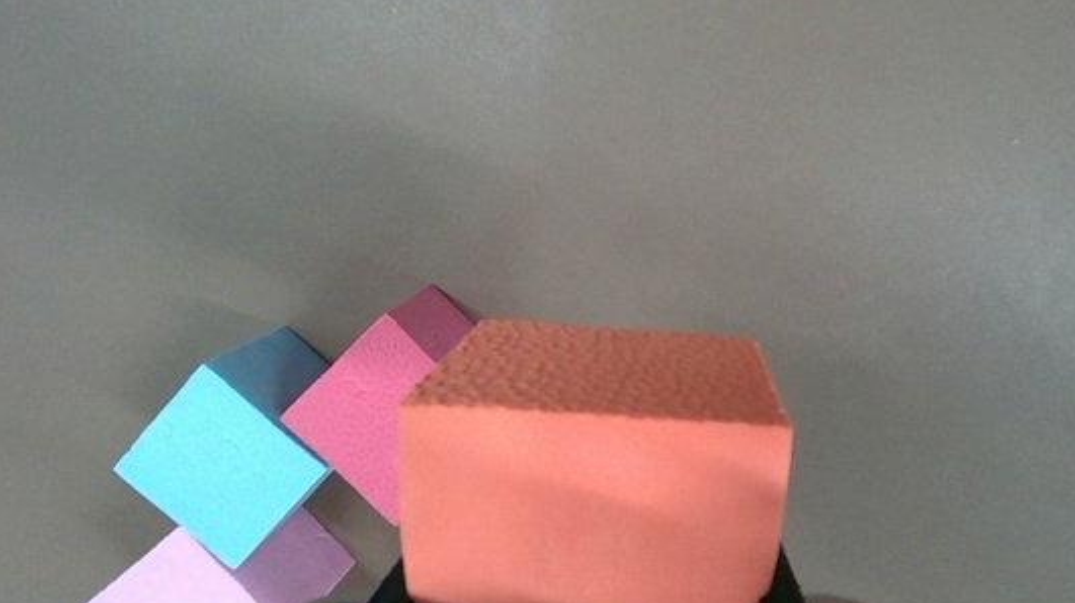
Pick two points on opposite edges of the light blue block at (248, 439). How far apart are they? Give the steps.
True size ≈ 6.0 cm
Edge pixels: (185, 385), (309, 492)
Size in pixels = √((309 − 185)² + (492 − 385)²) = 164 px
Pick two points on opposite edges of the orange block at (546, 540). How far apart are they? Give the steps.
True size ≈ 5.8 cm
Edge pixels: (403, 540), (780, 540)
Size in pixels = 780 − 403 = 377 px
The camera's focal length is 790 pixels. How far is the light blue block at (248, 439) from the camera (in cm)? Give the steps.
Distance = focal length × true size ÷ size in pixels = 790 × 6.0 ÷ 164 = 28.9 cm
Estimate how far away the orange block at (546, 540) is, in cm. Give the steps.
Distance = focal length × true size ÷ size in pixels = 790 × 5.8 ÷ 377 = 12.2 cm
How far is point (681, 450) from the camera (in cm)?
11.6
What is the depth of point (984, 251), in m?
0.331
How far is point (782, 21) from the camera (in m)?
0.314
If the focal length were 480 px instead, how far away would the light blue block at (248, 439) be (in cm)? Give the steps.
Distance = focal length × true size ÷ size in pixels = 480 × 6.0 ÷ 164 = 17.6 cm
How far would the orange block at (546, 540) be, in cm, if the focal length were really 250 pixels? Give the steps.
Distance = focal length × true size ÷ size in pixels = 250 × 5.8 ÷ 377 = 3.8 cm
